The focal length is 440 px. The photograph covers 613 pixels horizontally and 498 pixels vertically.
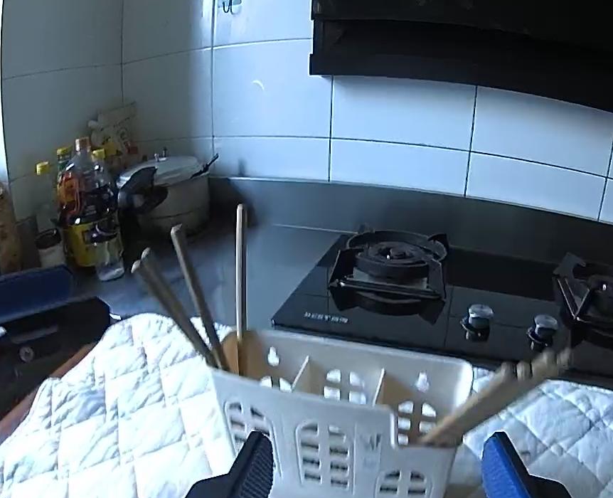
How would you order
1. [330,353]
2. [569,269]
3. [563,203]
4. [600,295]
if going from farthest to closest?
[563,203] > [569,269] > [600,295] > [330,353]

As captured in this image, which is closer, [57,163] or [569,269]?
[569,269]

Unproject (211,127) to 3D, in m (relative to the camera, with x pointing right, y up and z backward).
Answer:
(-0.260, 0.332, -1.142)

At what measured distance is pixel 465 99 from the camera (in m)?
0.900

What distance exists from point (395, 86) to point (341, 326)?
0.587 meters

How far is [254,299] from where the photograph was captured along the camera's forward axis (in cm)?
75.7

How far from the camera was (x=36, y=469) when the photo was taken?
14.64 inches

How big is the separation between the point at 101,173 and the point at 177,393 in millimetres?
615

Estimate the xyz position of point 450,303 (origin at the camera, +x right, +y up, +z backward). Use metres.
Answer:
(0.249, -0.091, -0.727)

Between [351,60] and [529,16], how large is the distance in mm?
386

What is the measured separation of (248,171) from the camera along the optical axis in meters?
1.152

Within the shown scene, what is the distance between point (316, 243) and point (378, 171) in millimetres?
230

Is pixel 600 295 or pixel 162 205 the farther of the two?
pixel 162 205

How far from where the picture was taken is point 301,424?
0.292 m

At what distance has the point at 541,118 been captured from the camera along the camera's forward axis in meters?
0.847

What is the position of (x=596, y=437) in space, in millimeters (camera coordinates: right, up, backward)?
(320, -199, -374)

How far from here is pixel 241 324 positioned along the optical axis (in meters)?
0.348

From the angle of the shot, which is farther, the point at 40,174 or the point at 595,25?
the point at 40,174

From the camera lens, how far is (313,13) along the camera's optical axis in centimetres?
86.4

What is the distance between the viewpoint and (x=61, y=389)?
47.9 cm

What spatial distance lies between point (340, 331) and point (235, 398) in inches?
14.14

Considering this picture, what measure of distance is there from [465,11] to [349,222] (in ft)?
1.854

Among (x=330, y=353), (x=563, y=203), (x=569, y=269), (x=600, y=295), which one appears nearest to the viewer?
(x=330, y=353)
